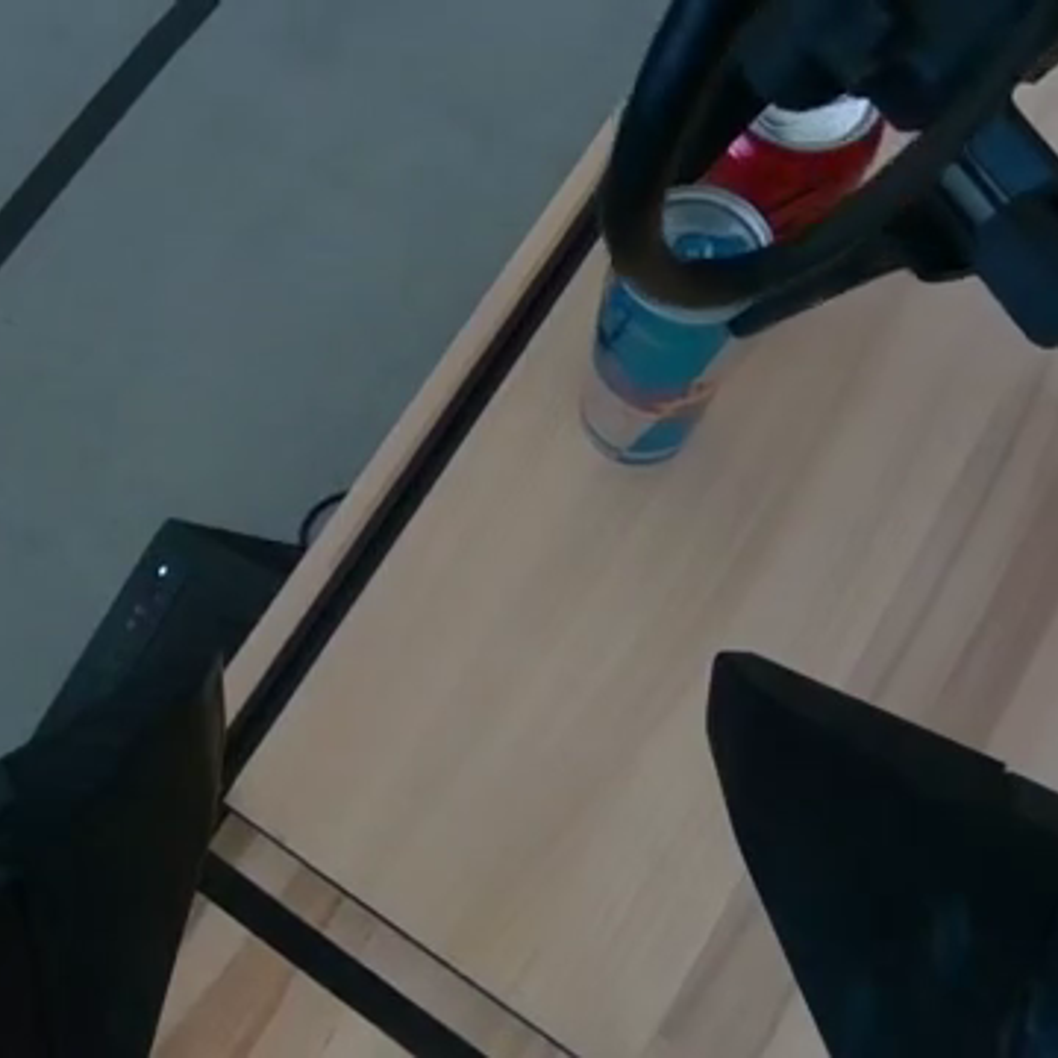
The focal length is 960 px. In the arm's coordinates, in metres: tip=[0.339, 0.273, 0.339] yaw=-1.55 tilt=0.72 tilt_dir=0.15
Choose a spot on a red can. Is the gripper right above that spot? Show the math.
Red can: at (800, 157)
Spot straight below the gripper: (523, 845)
Error right in the image ≈ 0.111 m
Error up in the image ≈ 0.224 m
Image right, in the arm's axes = (cos(yaw), sin(yaw)) = (cos(-1.55), sin(-1.55)) = (0.021, -1.000)
Image up, in the arm's axes = (-sin(yaw), cos(yaw)) = (1.000, 0.021)
Move = error right × image right + error up × image up = 0.111 × (0.021, -1.000) + 0.224 × (1.000, 0.021) = (0.226, -0.106) m
Target = tip + move = (0.339, 0.273) + (0.226, -0.106) = (0.565, 0.167) m
Distance to move = √(0.226² + (-0.106)²) = 0.250 m
Lined up (within 0.02 m)? 0.250 ≥ 0.02, so no
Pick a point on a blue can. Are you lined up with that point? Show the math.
Blue can: at (656, 339)
Spot straight below the gripper: (523, 845)
Error right in the image ≈ 0.054 m
Error up in the image ≈ 0.157 m
Image right, in the arm's axes = (cos(yaw), sin(yaw)) = (cos(-1.55), sin(-1.55)) = (0.021, -1.000)
Image up, in the arm's axes = (-sin(yaw), cos(yaw)) = (1.000, 0.021)
Move = error right × image right + error up × image up = 0.054 × (0.021, -1.000) + 0.157 × (1.000, 0.021) = (0.158, -0.051) m
Target = tip + move = (0.339, 0.273) + (0.158, -0.051) = (0.497, 0.222) m
Distance to move = √(0.158² + (-0.051)²) = 0.166 m
Lined up (within 0.02 m)? 0.166 ≥ 0.02, so no
